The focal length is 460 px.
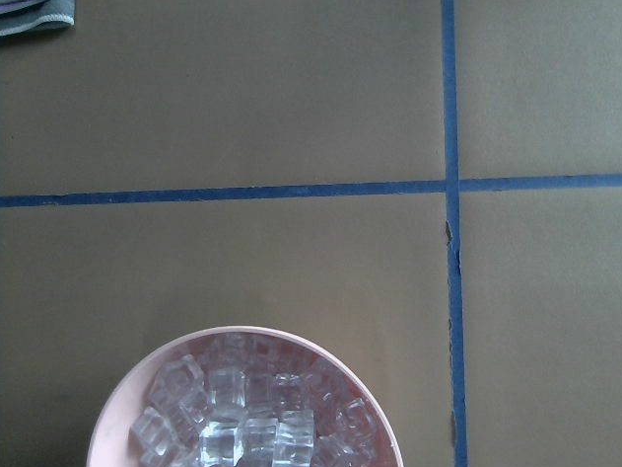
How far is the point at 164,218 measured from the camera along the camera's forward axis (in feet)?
1.29

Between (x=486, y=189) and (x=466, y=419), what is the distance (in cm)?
18.5

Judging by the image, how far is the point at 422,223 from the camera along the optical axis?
37.1 centimetres

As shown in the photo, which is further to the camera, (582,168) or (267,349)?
(582,168)

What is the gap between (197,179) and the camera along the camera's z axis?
0.39 metres

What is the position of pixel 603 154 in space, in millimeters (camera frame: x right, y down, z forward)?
(231, -62, 357)

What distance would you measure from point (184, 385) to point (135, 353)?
91 mm

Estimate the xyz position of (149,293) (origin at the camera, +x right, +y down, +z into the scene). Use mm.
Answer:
(-140, 52, 394)

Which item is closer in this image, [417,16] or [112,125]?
[417,16]

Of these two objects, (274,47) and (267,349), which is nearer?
(267,349)

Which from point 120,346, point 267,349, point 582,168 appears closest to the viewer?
point 267,349

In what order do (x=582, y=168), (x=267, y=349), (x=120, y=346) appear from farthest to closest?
1. (x=120, y=346)
2. (x=582, y=168)
3. (x=267, y=349)

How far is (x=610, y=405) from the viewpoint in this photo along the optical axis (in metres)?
0.35

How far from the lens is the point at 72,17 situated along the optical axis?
1.326 ft

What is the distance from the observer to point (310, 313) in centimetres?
37.9

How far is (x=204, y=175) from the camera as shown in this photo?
0.39 m

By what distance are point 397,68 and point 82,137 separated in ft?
0.92

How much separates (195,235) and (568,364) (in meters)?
0.32

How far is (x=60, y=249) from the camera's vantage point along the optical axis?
404 millimetres

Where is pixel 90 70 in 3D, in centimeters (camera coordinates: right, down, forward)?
(-19.6, -14.5, 40.6)

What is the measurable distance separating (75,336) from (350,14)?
0.36 m

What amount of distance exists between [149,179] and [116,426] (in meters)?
0.20

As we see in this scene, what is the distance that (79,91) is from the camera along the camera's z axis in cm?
40.7
